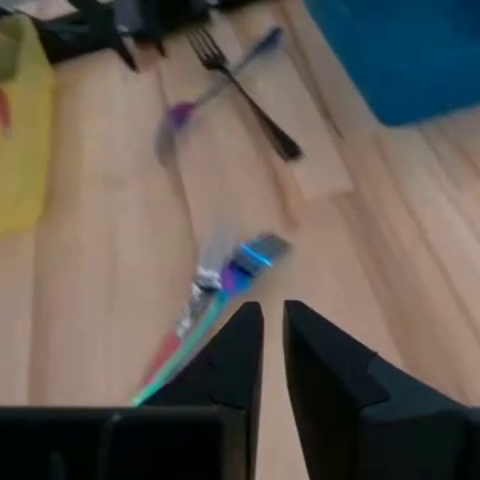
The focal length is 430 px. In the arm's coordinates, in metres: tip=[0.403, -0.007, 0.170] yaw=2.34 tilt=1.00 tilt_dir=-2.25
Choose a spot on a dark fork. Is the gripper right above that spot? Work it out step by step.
Dark fork: pixel (207, 51)
Spot straight below the gripper: (309, 450)
Error right in the image ≈ -0.070 m
Error up in the image ≈ 0.403 m
Image right, in the arm's axes = (cos(yaw), sin(yaw)) = (cos(2.34), sin(2.34)) = (-0.696, 0.718)
Image up, in the arm's axes = (-sin(yaw), cos(yaw)) = (-0.718, -0.696)
Move = error right × image right + error up × image up = -0.070 × (-0.696, 0.718) + 0.403 × (-0.718, -0.696) = (-0.241, -0.331) m
Goal = tip + move = (0.403, -0.007) + (-0.241, -0.331) = (0.162, -0.338) m
Length of the move = √((-0.241)² + (-0.331)²) = 0.409 m
Lined up (within 0.02 m)? 0.409 ≥ 0.02, so no
